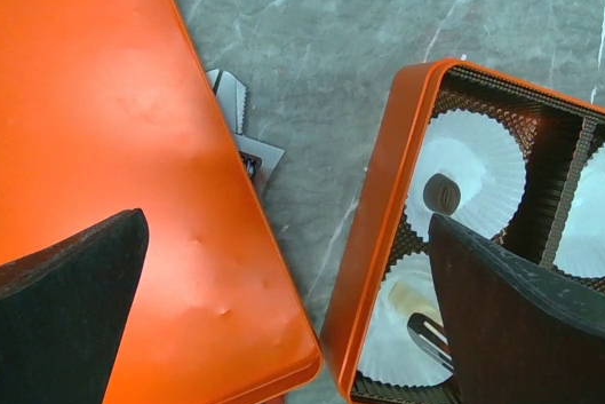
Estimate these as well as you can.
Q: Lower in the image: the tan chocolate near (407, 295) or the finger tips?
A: In the image, the tan chocolate near (407, 295) appears lower than the finger tips.
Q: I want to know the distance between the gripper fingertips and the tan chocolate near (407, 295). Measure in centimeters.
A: About 18.3 centimeters straight-line.
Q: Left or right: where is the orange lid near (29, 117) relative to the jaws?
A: That's left.
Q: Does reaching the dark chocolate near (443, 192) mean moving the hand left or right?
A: Right!
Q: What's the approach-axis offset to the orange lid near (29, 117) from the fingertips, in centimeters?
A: Still 10.7 centimeters.
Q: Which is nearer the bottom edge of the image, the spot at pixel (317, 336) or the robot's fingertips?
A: The spot at pixel (317, 336) is closer to the bottom edge than the robot's fingertips.
